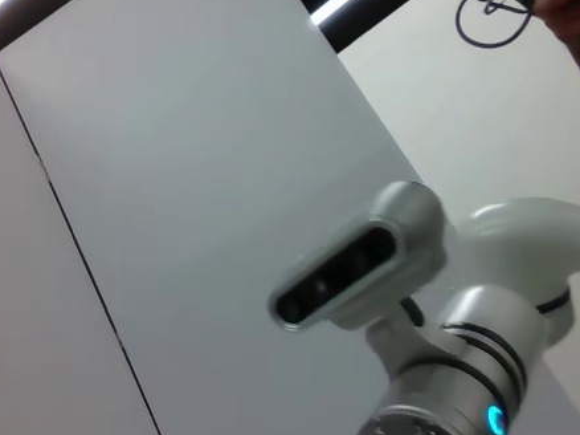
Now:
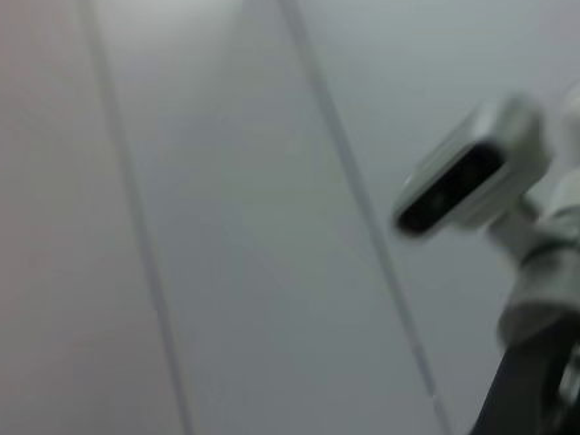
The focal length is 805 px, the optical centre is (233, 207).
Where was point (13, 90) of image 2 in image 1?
out of view
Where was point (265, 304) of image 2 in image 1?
[28, 433]
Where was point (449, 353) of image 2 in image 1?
out of view
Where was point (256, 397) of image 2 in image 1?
out of view
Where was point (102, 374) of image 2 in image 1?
out of view
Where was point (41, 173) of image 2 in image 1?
out of view
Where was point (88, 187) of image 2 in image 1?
out of view
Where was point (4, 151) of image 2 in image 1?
out of view
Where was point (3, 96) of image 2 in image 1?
out of view
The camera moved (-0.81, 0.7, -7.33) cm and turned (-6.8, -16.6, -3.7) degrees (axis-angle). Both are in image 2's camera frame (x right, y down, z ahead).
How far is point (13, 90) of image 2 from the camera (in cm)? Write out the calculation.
Match in image 1: out of view, so can't triangulate
Estimated depth ≈ 73.0 cm
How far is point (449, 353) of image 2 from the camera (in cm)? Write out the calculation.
Match in image 1: out of view, so can't triangulate
Estimated depth ≈ 96.9 cm
